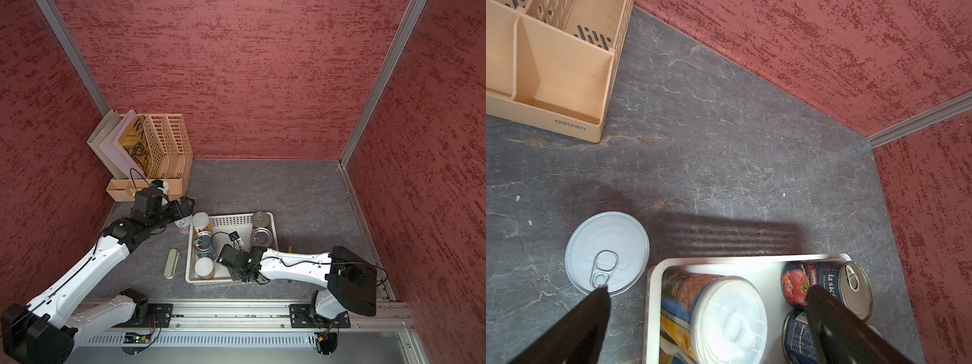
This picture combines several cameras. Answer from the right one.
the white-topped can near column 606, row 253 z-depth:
19.1 centimetres
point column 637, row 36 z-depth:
35.3 centimetres
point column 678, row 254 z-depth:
28.9 centimetres
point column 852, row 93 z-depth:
63.2 centimetres
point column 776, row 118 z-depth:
51.6 centimetres
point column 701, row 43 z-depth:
44.3 centimetres
